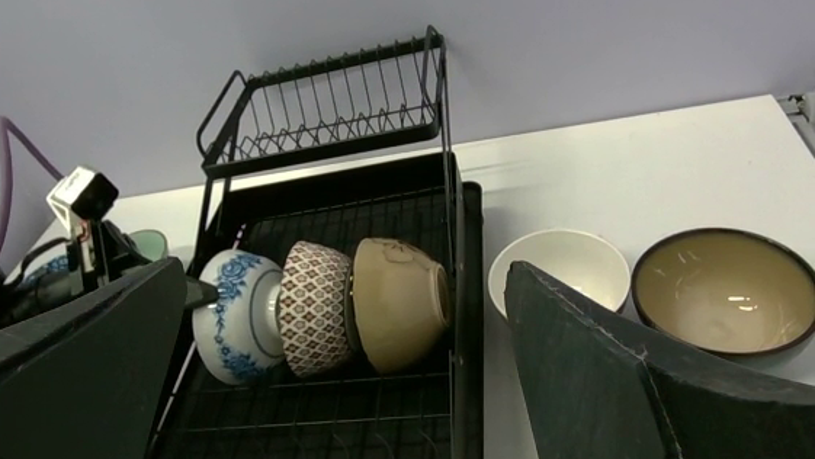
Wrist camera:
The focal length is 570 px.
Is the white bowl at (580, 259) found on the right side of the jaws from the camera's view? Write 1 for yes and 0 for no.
1
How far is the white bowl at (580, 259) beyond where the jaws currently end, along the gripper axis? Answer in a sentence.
It's 21.2 cm.
